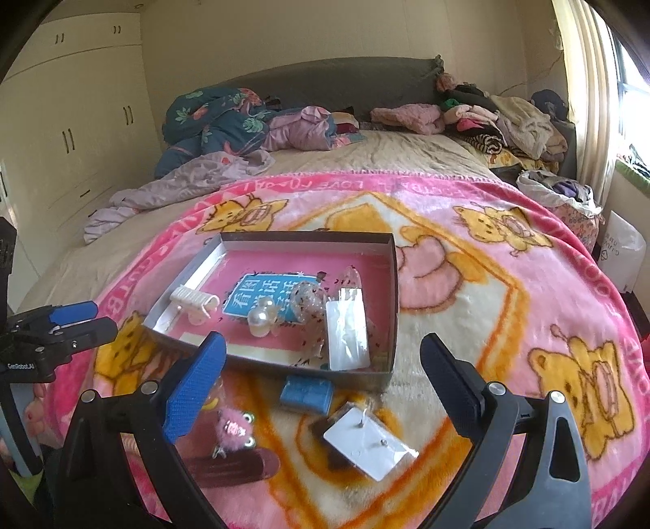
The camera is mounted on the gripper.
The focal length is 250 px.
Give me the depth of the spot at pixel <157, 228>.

0.638 metres

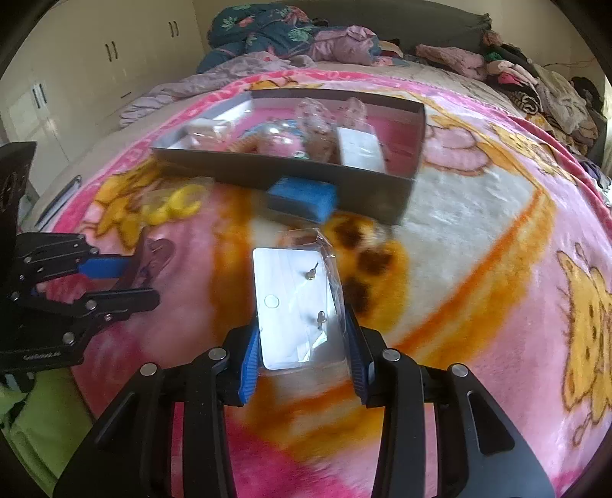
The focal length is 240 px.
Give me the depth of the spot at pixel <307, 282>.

0.111 metres

